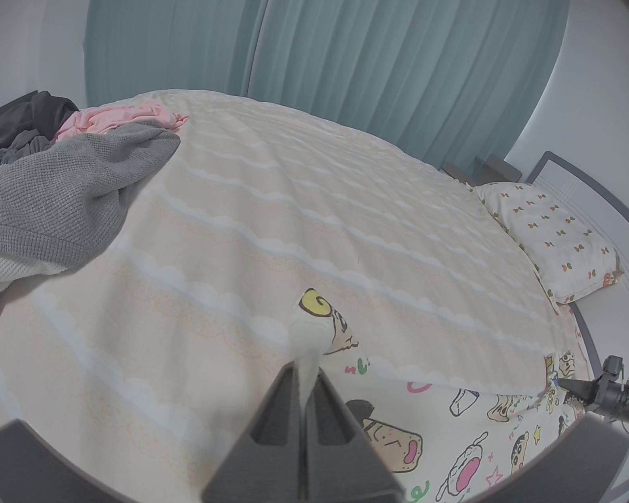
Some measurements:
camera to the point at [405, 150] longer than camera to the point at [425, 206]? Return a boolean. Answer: true
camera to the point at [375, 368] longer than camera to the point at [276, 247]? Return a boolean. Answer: false
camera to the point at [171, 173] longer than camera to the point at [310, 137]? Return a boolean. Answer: false
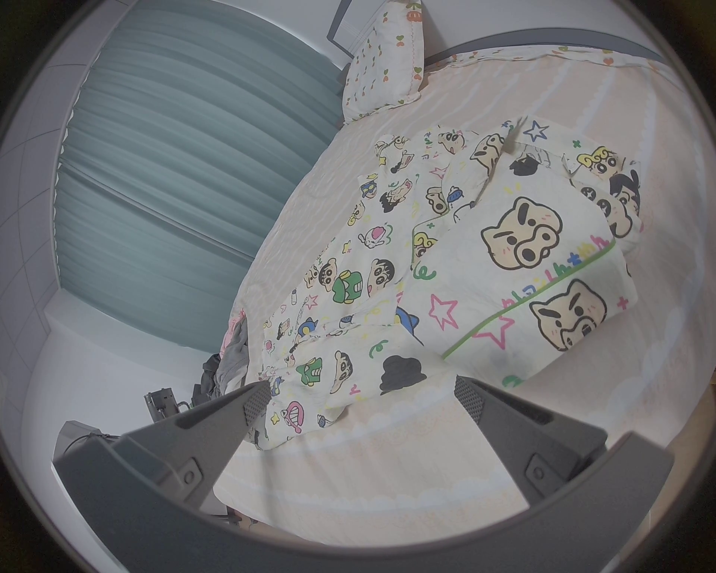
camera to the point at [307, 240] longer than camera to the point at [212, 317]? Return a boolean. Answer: false
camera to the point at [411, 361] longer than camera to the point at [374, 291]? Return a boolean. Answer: false
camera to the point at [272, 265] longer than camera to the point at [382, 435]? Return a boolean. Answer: true
